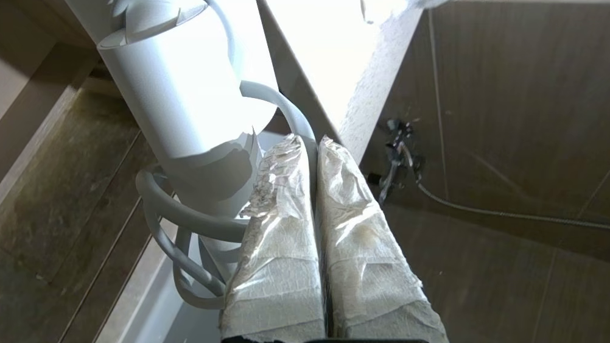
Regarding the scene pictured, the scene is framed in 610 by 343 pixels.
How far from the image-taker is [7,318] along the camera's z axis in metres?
0.59

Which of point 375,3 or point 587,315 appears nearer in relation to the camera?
point 375,3

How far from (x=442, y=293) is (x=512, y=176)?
1.575ft

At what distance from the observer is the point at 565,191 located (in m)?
0.82

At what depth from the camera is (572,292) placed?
1.07 meters

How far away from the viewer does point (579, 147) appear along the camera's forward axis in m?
0.69

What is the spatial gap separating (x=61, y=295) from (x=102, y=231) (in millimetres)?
113

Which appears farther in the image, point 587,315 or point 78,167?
point 587,315

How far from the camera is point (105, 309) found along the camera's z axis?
53.9cm

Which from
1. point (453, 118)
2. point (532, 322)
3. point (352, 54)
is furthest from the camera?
point (532, 322)

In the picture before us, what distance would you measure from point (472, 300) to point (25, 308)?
1098mm

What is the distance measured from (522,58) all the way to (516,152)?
0.26m

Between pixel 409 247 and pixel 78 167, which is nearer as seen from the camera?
pixel 78 167

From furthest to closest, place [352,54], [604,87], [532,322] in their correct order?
1. [532,322]
2. [604,87]
3. [352,54]

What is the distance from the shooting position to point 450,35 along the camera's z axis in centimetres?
59.8

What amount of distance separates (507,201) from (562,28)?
559 millimetres

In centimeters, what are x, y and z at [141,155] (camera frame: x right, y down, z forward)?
(-28.4, -2.7, 65.5)

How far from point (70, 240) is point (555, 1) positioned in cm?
76.8

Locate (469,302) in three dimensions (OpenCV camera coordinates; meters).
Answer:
(0.470, 0.379, 1.158)

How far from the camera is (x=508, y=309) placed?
1112mm

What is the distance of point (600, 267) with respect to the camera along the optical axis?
1.06 meters

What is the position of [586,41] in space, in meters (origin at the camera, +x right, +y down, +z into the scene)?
(0.349, -0.162, 0.511)

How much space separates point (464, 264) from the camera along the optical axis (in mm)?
1199
